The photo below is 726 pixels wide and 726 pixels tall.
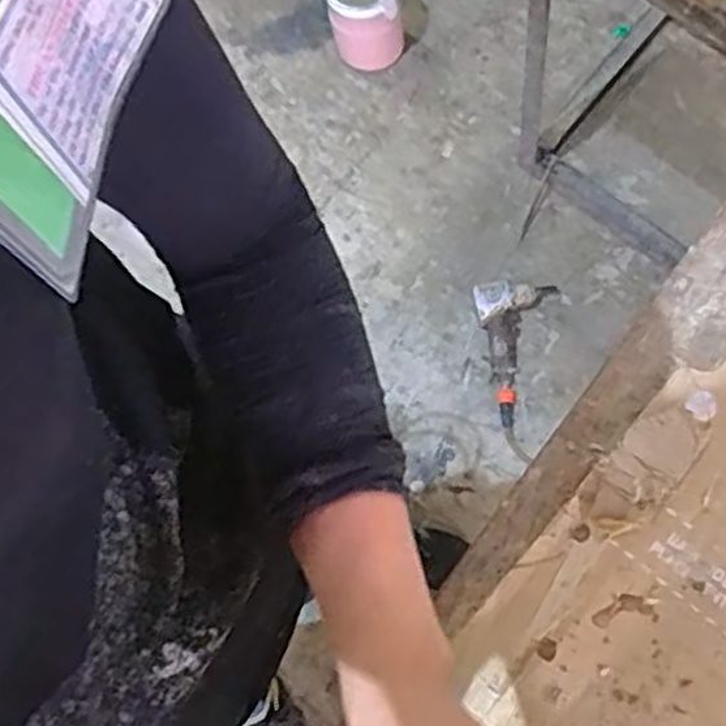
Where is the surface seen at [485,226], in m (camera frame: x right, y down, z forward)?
(0.222, -0.234, 1.448)

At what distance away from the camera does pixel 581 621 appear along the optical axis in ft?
1.64

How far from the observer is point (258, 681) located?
45.2cm

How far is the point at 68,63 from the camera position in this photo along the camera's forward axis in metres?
0.22

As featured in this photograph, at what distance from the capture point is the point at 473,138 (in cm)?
150.3

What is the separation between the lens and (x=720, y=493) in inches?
20.22

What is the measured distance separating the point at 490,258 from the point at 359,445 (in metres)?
1.11

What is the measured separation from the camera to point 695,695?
476 mm

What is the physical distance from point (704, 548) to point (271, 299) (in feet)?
1.06

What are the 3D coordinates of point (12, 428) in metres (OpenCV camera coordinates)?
(-0.084, 0.017, 0.226)

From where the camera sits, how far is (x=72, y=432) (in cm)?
26.2

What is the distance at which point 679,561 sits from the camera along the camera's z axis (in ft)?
1.65

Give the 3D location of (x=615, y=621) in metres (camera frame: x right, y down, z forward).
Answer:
(0.158, 0.160, 0.496)

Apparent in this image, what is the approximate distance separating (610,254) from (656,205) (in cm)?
11.7

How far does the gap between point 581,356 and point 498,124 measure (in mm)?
447

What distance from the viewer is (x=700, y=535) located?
50.7 centimetres
